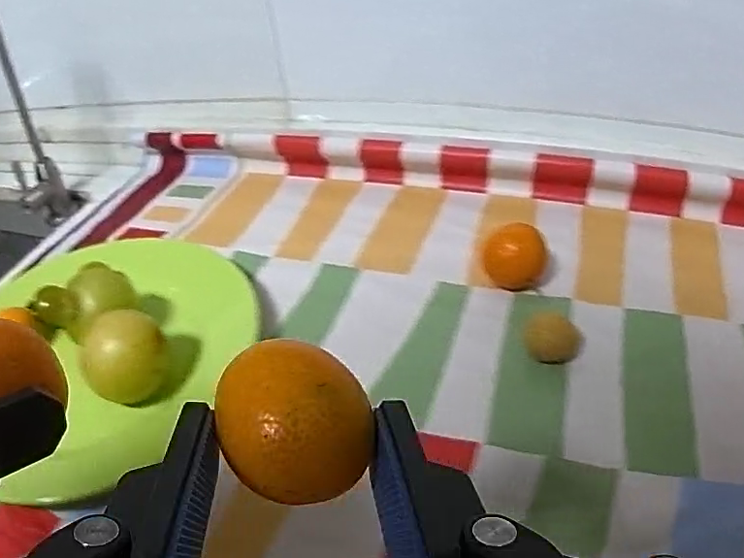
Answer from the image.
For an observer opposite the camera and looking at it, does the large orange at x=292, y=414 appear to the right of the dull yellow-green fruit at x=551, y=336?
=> Yes
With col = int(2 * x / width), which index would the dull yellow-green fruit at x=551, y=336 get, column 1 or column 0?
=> Column 1
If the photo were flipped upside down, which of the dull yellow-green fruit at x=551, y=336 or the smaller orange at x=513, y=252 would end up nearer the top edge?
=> The dull yellow-green fruit
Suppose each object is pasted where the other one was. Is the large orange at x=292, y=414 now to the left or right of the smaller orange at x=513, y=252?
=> Right
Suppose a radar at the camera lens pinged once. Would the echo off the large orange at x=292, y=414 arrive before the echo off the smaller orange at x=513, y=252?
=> Yes
